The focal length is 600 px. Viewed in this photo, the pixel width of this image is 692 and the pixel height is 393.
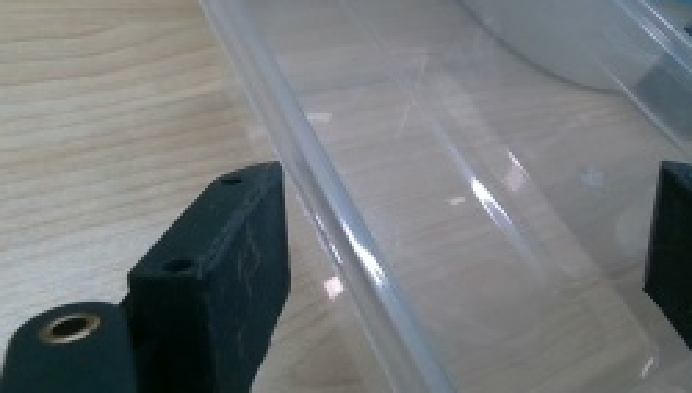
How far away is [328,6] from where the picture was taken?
0.231 metres

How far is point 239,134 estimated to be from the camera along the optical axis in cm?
18.4

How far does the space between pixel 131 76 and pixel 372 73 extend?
0.257 ft

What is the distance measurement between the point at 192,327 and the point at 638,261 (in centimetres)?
15.7

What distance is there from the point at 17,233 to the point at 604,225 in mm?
166

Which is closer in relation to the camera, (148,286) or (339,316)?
(148,286)

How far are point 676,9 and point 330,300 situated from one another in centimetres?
15.4

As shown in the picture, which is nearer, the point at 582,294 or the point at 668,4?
the point at 582,294

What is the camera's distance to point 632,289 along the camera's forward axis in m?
0.175

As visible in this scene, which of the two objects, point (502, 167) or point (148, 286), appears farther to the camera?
point (502, 167)

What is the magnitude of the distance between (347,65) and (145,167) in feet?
0.263

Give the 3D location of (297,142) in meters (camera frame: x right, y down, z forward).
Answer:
(-0.009, -0.010, 0.113)

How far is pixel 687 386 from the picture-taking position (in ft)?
0.518

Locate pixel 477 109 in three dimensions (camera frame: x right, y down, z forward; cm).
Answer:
(4.8, -3.1, 21.2)

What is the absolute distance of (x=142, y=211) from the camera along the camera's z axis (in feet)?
0.529

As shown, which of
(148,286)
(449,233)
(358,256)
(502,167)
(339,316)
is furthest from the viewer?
(502,167)

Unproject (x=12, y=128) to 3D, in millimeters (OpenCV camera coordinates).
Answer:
(-88, -18, 170)

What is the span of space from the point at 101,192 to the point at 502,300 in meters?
0.110

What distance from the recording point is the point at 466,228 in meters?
0.178

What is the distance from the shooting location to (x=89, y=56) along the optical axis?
192 millimetres

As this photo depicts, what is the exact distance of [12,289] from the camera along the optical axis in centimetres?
14.3

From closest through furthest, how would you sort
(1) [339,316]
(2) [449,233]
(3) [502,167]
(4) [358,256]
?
1. (4) [358,256]
2. (1) [339,316]
3. (2) [449,233]
4. (3) [502,167]

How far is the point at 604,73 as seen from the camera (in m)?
0.219
